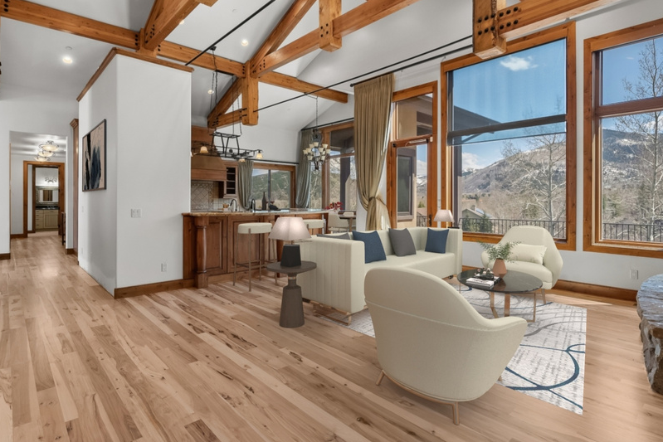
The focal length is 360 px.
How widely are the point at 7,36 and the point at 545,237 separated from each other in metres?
8.66

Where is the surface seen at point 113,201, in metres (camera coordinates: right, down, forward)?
(-2.98, -0.28, 4.64)

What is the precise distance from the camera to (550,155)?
5.71 m

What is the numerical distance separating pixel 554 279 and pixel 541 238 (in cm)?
58

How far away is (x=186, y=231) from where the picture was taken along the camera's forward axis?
525 cm

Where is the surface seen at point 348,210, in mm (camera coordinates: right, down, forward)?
(434, -336, 10227)

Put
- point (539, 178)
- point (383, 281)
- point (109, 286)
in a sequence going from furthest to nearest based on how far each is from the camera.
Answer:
point (539, 178) > point (109, 286) > point (383, 281)

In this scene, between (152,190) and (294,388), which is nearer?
(294,388)

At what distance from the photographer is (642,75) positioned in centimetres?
484

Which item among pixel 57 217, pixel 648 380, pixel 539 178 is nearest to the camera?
pixel 648 380

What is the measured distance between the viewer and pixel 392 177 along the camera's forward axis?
7961mm

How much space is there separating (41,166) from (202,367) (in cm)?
1308

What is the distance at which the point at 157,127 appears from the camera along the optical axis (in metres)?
4.87

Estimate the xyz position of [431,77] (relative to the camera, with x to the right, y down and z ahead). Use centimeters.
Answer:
(192, -283, 699)

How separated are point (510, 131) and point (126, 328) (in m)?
6.22

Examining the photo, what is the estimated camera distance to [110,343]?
311 cm

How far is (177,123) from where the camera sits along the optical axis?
5.09 m

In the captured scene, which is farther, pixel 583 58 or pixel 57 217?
pixel 57 217

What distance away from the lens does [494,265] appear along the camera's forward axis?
381 centimetres

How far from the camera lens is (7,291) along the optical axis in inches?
183

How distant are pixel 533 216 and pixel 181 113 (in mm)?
5740

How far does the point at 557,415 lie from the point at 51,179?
52.1 ft

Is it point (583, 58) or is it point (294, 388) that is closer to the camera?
point (294, 388)
